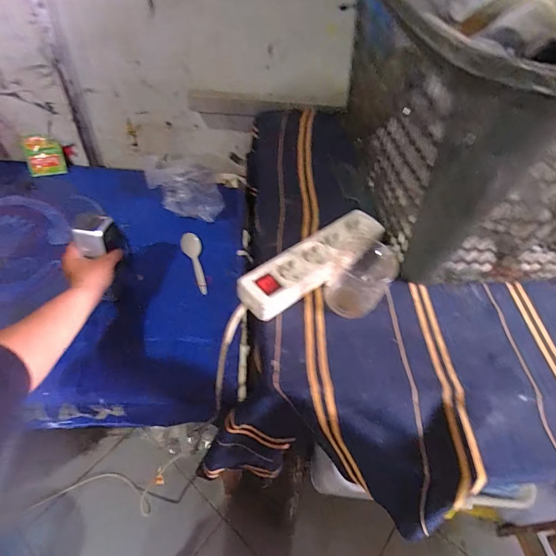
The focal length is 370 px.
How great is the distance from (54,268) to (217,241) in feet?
1.01

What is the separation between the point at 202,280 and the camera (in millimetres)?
678

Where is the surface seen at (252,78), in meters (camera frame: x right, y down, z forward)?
(-0.055, -0.419, 0.757)

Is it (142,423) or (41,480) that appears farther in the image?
(41,480)

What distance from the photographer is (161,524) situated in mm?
1104

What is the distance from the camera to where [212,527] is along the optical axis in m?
1.13

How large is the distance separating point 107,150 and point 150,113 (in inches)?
5.67

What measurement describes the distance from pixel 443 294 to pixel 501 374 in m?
0.12

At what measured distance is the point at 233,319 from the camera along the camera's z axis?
45.1 cm

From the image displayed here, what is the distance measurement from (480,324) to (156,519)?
1.10 meters

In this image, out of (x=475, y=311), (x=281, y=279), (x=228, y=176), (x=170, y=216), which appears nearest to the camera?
(x=281, y=279)

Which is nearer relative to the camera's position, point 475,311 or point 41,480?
point 475,311

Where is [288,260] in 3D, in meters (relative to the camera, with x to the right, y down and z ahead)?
(0.013, -0.023, 0.488)

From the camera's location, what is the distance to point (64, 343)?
0.44 metres

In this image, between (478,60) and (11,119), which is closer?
(478,60)

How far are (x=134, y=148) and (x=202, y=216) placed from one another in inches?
11.01

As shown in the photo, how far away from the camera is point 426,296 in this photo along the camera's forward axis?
511 mm

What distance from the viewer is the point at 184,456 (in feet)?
3.75

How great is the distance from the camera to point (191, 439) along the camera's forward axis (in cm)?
115.3

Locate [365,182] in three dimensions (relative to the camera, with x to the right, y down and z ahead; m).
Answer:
(0.149, -0.163, 0.628)

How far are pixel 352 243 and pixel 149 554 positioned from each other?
3.731 ft

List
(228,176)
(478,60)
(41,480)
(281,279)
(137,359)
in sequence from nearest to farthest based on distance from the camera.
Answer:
(478,60)
(281,279)
(137,359)
(228,176)
(41,480)

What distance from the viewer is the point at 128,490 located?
1.10 meters
